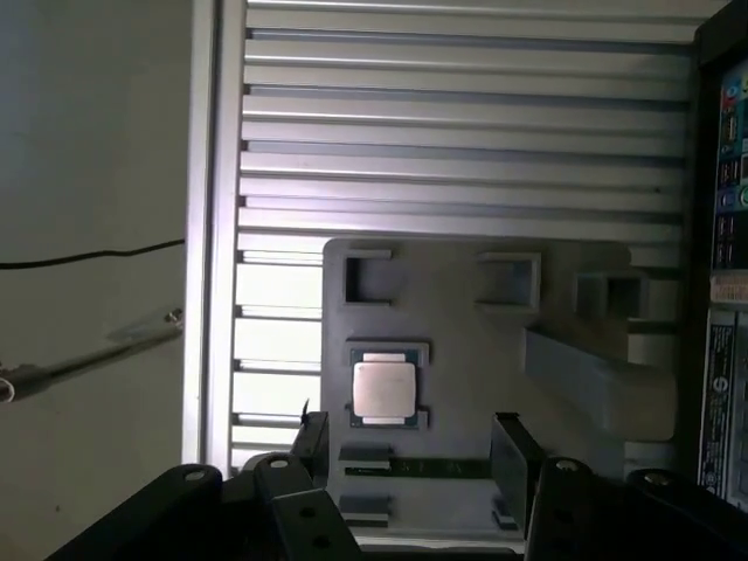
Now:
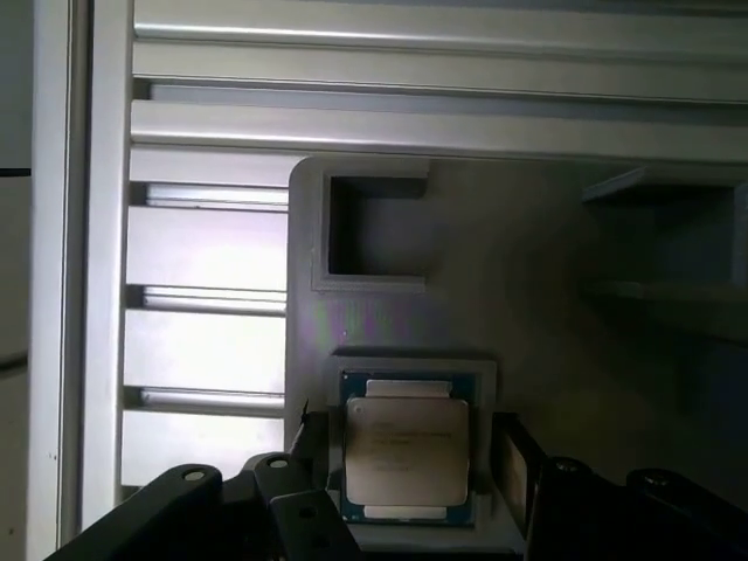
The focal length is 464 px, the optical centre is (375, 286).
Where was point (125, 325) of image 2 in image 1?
[235, 327]
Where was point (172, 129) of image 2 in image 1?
[260, 222]
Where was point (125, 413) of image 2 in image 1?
[235, 373]
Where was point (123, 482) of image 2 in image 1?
[233, 410]
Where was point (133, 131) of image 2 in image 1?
[239, 224]
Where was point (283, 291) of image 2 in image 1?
[320, 308]
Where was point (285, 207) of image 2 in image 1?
[321, 263]
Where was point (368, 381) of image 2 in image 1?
[364, 354]
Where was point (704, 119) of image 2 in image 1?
[541, 216]
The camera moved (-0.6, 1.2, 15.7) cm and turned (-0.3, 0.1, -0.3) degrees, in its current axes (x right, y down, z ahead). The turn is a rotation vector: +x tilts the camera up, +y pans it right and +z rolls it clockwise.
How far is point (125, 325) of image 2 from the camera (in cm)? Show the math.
In image 1: (235, 327)
Lens distortion: small
Without the rotation = (235, 327) rotated by (0.3, -0.1, 0.3) degrees = (234, 324)
Disparity in x = 234 - 125 = 109 px
Pixels from centre = 234 - 375 = -141 px
Depth = (focal length * move right - pixels from centre * move ahead) / disparity = (464 * (-0.6) - (-141) * 15.7) / 109 = (-278.4 - (-2213.7)) / 109 = 1935.3 / 109 = 17.8 cm
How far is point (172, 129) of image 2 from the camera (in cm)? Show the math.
In image 1: (260, 222)
Lens distortion: small
Without the rotation = (260, 222) rotated by (0.3, -0.1, 0.3) degrees = (259, 219)
Disparity in y = 219 - 129 = 90 px
Pixels from centre = 219 - 286 = -67 px
Depth = (focal length * move down - pixels from centre * move ahead) / disparity = (464 * 1.2 - (-67) * 15.7) / 90 = (556.8 - (-1051.9)) / 90 = 1608.7 / 90 = 17.9 cm
